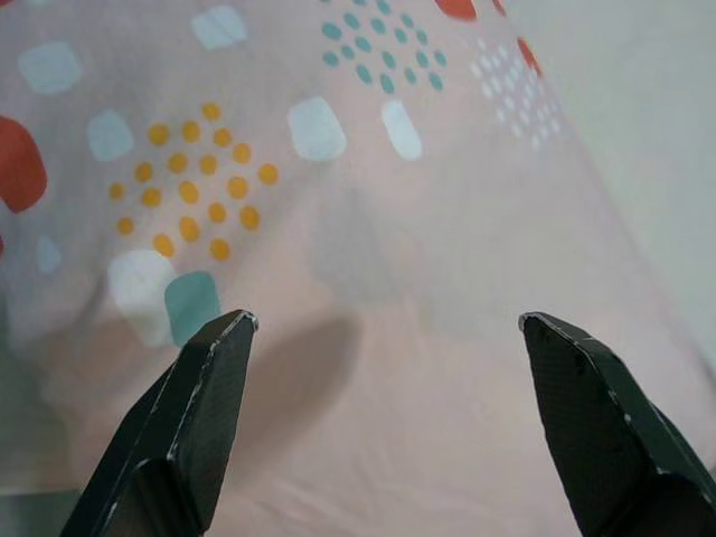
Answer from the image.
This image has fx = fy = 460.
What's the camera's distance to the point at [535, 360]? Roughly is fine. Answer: roughly 11 cm
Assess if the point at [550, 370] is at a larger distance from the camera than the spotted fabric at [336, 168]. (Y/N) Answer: N
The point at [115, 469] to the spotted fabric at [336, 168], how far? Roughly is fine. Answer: roughly 11 cm
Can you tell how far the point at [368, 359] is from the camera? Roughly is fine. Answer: roughly 16 cm
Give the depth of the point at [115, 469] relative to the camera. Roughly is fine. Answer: roughly 6 cm
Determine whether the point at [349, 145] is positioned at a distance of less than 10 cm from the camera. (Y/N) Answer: N
